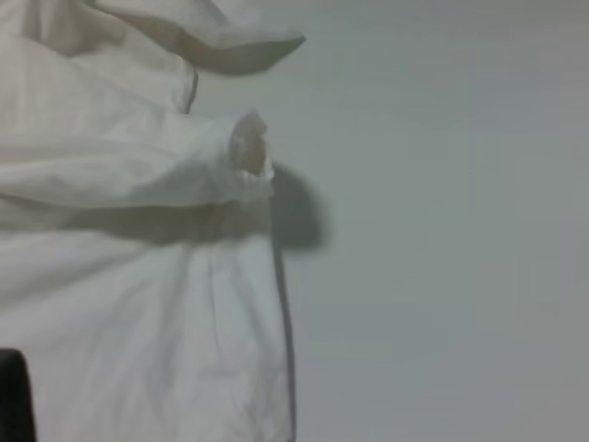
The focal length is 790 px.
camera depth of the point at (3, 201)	0.455 m
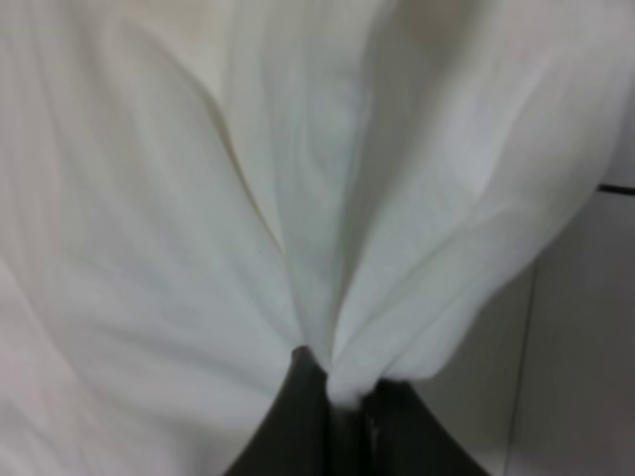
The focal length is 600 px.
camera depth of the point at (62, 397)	0.299 m
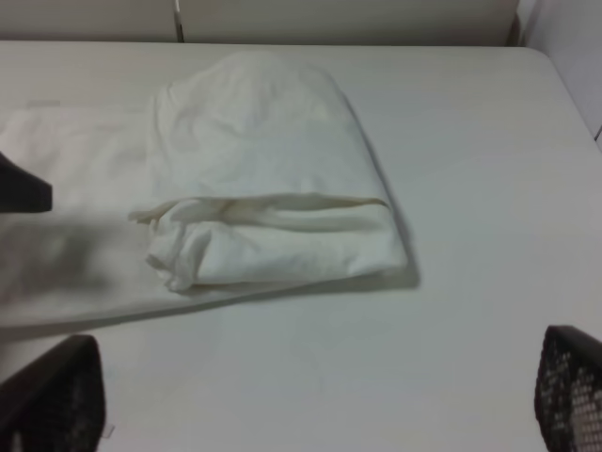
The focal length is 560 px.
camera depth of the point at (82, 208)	0.478 m
